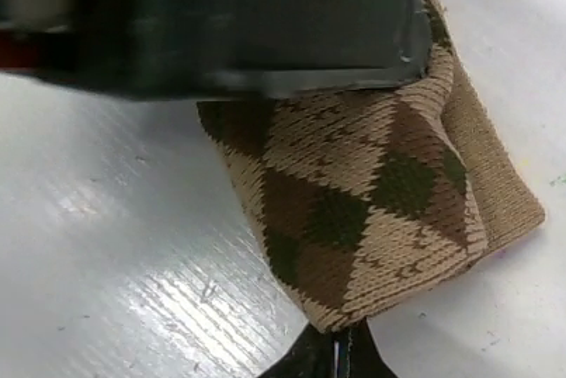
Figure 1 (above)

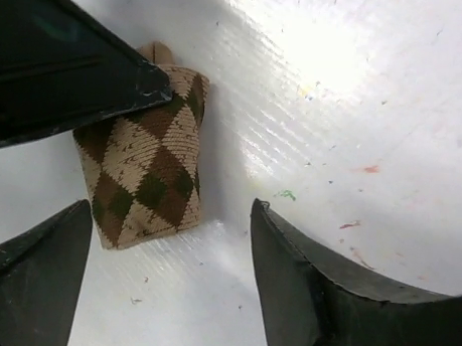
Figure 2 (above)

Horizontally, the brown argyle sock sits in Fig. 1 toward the right.
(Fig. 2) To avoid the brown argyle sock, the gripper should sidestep right.
